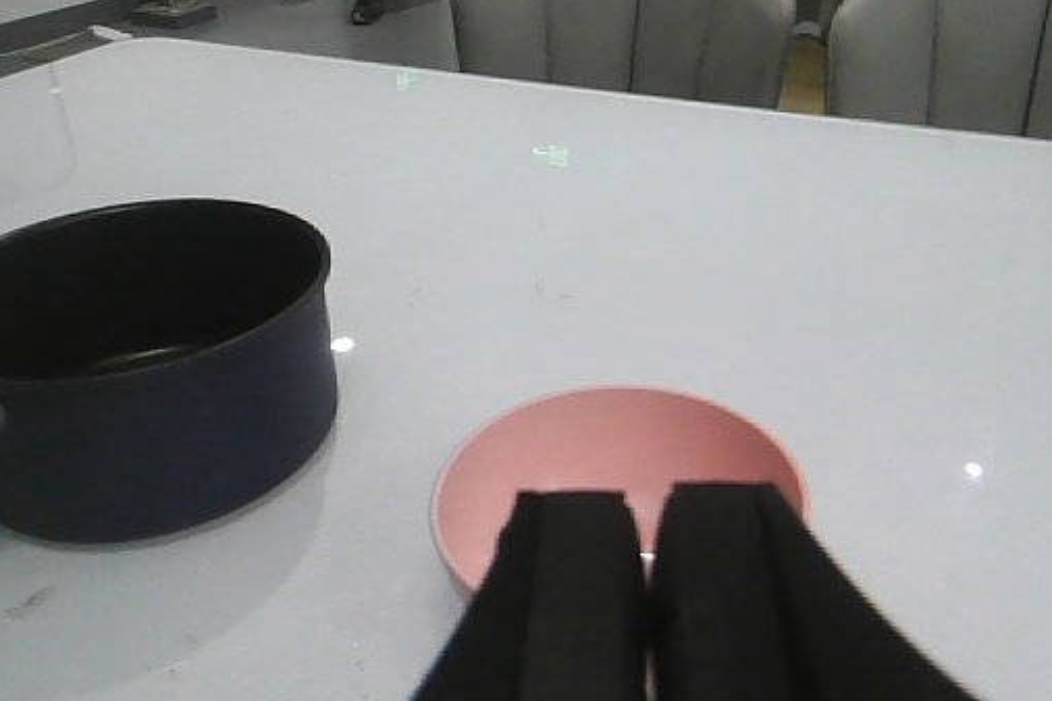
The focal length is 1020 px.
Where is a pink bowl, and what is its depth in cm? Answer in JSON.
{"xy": [637, 442], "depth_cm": 43.1}
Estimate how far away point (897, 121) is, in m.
1.289
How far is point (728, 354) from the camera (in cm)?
56.4
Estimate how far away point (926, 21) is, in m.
1.270
